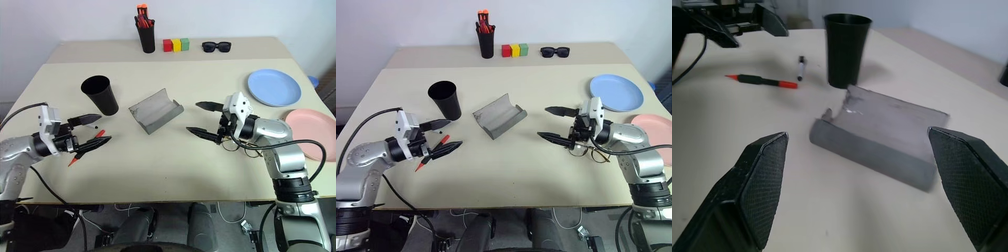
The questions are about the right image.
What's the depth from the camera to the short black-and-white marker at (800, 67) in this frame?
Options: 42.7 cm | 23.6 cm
42.7 cm
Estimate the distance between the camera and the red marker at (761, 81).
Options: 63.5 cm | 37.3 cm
37.3 cm
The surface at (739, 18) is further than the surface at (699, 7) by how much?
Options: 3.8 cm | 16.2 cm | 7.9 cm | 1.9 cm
3.8 cm
